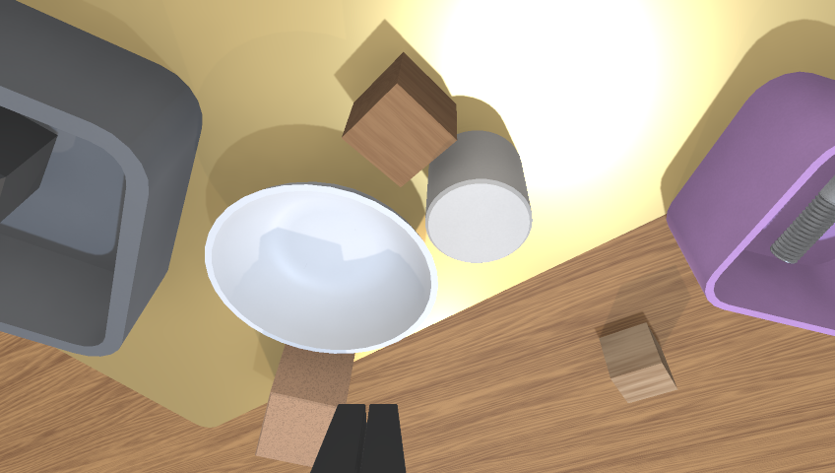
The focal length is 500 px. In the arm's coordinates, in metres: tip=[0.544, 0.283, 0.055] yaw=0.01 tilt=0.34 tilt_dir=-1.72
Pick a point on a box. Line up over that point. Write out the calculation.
Box: pixel (303, 404)
Spot straight below the gripper: (407, 160)
Offset right in the image ≈ -0.053 m
Offset up in the image ≈ -0.131 m
Image right, in the arm's axes = (cos(yaw), sin(yaw)) = (cos(0.01), sin(0.01)) = (1.000, 0.010)
Image up, in the arm's axes = (-sin(yaw), cos(yaw)) = (-0.010, 1.000)
Move = offset right × image right + offset up × image up = -0.053 × (1.000, 0.010) + (-0.131) × (-0.010, 1.000) = (-0.052, -0.132) m
New position = tip + move = (0.544, 0.283) + (-0.052, -0.132) = (0.492, 0.151) m
Length of the move = √((-0.052)² + (-0.132)²) = 0.142 m
Lined up to begin with (within 0.02 m)? 0.142 ≥ 0.02, so no
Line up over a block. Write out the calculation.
Block: pixel (402, 121)
Spot straight below the gripper: (407, 160)
Offset right in the image ≈ -0.001 m
Offset up in the image ≈ 0.015 m
Image right, in the arm's axes = (cos(yaw), sin(yaw)) = (cos(0.01), sin(0.01)) = (1.000, 0.010)
Image up, in the arm's axes = (-sin(yaw), cos(yaw)) = (-0.010, 1.000)
Move = offset right × image right + offset up × image up = -0.001 × (1.000, 0.010) + 0.015 × (-0.010, 1.000) = (-0.001, 0.015) m
New position = tip + move = (0.544, 0.283) + (-0.001, 0.015) = (0.543, 0.298) m
Length of the move = √((-0.001)² + 0.015²) = 0.015 m
Lined up to begin with (within 0.02 m)? 0.015 < 0.02, so yes
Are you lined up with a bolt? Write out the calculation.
Bolt: pixel (807, 227)
Spot straight below the gripper: (407, 160)
Offset right in the image ≈ 0.166 m
Offset up in the image ≈ -0.037 m
Image right, in the arm's axes = (cos(yaw), sin(yaw)) = (cos(0.01), sin(0.01)) = (1.000, 0.010)
Image up, in the arm's axes = (-sin(yaw), cos(yaw)) = (-0.010, 1.000)
Move = offset right × image right + offset up × image up = 0.166 × (1.000, 0.010) + (-0.037) × (-0.010, 1.000) = (0.166, -0.035) m
New position = tip + move = (0.544, 0.283) + (0.166, -0.035) = (0.710, 0.248) m
Length of the move = √(0.166² + (-0.035)²) = 0.170 m
Lined up (within 0.02 m)? 0.170 ≥ 0.02, so no
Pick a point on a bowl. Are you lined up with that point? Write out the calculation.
Bowl: pixel (321, 268)
Spot straight below the gripper: (407, 160)
Offset right in the image ≈ -0.047 m
Offset up in the image ≈ -0.080 m
Image right, in the arm's axes = (cos(yaw), sin(yaw)) = (cos(0.01), sin(0.01)) = (1.000, 0.010)
Image up, in the arm's axes = (-sin(yaw), cos(yaw)) = (-0.010, 1.000)
Move = offset right × image right + offset up × image up = -0.047 × (1.000, 0.010) + (-0.080) × (-0.010, 1.000) = (-0.046, -0.080) m
New position = tip + move = (0.544, 0.283) + (-0.046, -0.080) = (0.498, 0.203) m
Length of the move = √((-0.046)² + (-0.080)²) = 0.092 m
Lined up (within 0.02 m)? 0.092 ≥ 0.02, so no
